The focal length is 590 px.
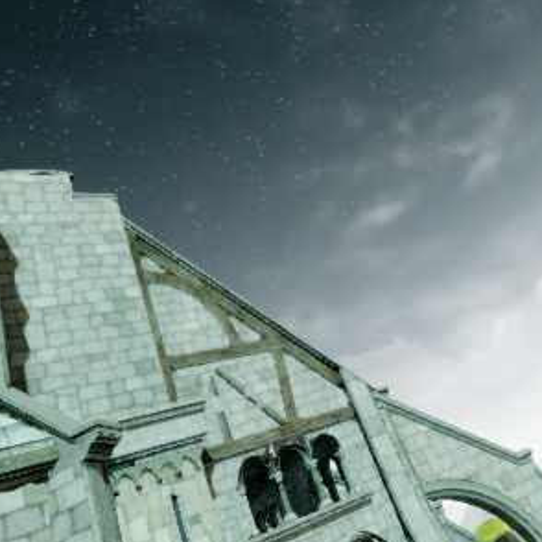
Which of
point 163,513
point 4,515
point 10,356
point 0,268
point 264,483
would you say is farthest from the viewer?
point 264,483

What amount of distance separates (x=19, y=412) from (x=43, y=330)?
15.8ft

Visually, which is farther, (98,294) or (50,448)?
(98,294)

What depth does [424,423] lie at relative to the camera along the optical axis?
16957 millimetres

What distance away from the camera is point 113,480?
1246 cm

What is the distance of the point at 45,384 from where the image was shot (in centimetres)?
1345

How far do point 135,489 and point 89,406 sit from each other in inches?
80.1

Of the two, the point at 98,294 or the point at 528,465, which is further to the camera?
the point at 528,465

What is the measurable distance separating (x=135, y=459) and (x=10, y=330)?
12.6 ft

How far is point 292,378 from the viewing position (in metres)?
16.4

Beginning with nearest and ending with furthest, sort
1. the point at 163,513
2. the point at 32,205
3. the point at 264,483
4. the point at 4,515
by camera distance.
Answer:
the point at 4,515 < the point at 163,513 < the point at 32,205 < the point at 264,483

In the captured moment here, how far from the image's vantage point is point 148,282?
53.9ft

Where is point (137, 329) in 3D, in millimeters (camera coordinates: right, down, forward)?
(-2905, 1245, 14863)

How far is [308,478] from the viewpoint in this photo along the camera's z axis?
63.7 feet

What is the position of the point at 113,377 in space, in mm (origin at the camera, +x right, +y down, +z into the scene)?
(-3193, 2180, 14024)

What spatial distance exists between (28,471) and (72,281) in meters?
6.71

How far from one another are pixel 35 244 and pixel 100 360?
3300 mm

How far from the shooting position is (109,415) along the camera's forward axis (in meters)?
13.5

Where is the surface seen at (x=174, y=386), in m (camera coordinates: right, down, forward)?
(-2.05, 2.59, 14.91)

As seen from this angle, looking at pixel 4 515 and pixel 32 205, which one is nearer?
pixel 4 515

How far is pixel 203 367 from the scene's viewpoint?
15.6 meters

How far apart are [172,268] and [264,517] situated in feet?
35.5

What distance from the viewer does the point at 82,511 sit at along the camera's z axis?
340 inches
